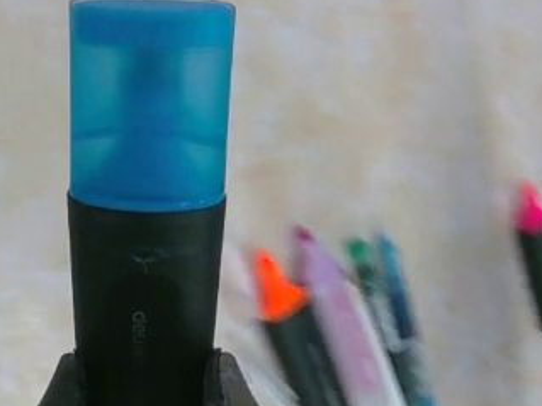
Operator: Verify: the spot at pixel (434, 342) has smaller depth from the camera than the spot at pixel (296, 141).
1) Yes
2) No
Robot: 2) No
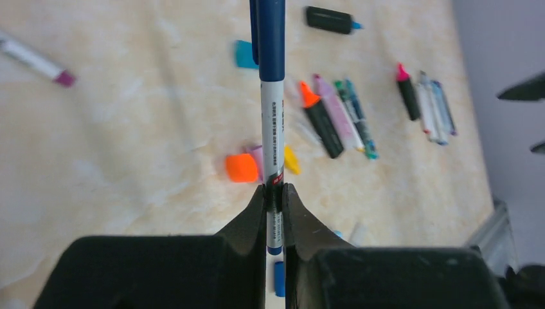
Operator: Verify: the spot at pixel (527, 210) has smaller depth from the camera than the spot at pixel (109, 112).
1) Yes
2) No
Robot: 2) No
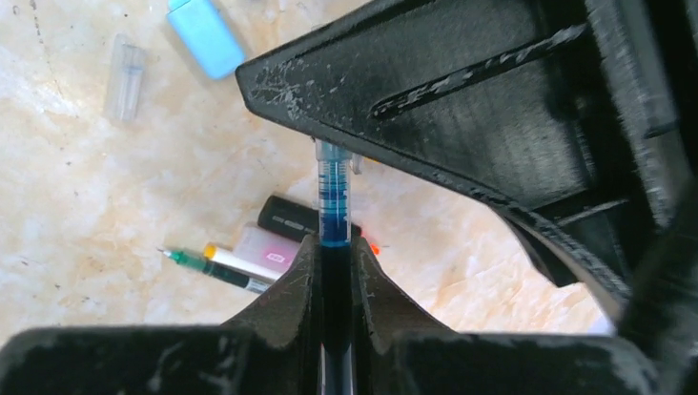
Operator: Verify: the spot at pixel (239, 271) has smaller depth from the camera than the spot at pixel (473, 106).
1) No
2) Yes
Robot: 1) No
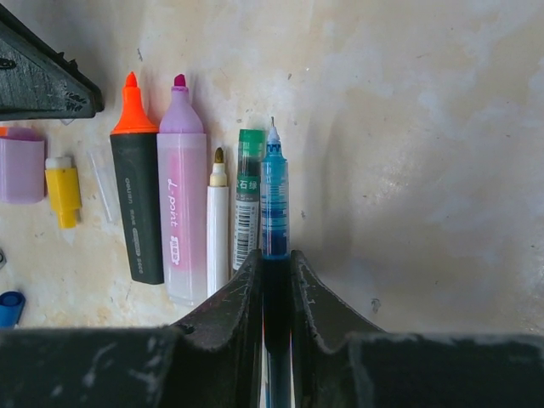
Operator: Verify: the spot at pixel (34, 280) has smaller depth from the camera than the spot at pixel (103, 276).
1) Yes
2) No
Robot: 2) No
